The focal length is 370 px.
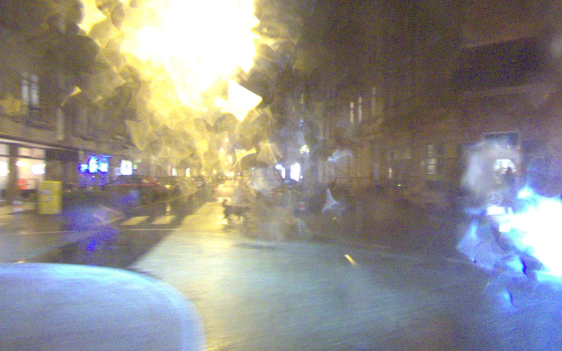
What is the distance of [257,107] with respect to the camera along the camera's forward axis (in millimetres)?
43701

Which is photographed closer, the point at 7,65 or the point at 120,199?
the point at 120,199

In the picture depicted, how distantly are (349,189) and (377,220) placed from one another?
15753mm

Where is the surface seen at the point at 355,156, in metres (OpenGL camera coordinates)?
(5.53, 1.37, -26.93)

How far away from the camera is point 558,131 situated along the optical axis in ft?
40.8

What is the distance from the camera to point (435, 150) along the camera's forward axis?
18.1 metres

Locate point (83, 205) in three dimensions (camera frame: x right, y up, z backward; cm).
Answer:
(-800, -118, -1535)

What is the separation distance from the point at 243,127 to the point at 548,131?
34.1 metres

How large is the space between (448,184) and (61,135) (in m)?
24.4

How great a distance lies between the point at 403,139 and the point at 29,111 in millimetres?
20603

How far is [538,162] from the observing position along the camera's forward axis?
41.1ft

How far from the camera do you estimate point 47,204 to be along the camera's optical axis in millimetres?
14514

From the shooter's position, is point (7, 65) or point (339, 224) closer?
point (339, 224)

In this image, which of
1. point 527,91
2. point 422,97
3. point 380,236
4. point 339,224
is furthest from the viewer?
point 422,97

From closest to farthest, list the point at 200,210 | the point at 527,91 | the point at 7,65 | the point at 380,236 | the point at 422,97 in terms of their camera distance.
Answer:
the point at 380,236 → the point at 527,91 → the point at 200,210 → the point at 422,97 → the point at 7,65

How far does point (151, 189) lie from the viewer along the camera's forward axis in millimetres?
22139

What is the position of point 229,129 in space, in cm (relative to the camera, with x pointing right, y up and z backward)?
(-553, 480, -4014)

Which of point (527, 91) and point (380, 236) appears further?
point (527, 91)

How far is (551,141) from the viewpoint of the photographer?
12.4 metres

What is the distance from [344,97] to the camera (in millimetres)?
28986

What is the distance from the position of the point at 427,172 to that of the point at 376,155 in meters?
6.03

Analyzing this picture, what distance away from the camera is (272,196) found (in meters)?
18.7

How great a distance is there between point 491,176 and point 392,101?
648 centimetres
